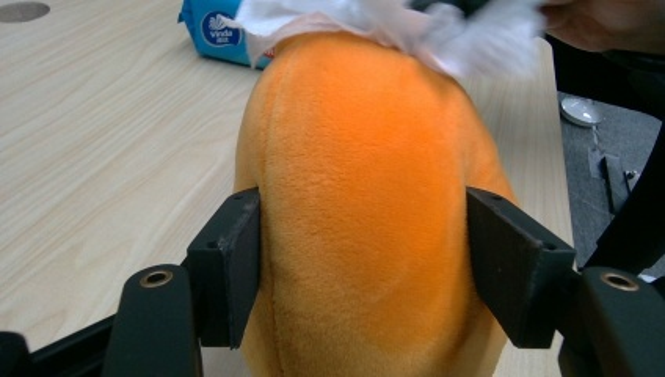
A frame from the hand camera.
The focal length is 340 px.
is the spot at (206,286) behind the spot at (2,241) depth-wise Answer: no
Would you say the spot at (123,33) or the plush seen at (361,204) is farther from the camera? Answer: the spot at (123,33)
Between the spot at (109,113) and the spot at (162,203), which is further from where the shot was taken? Answer: The spot at (109,113) is more distant.
Is the spot at (524,264) out past 10 cm from the camera? Answer: no
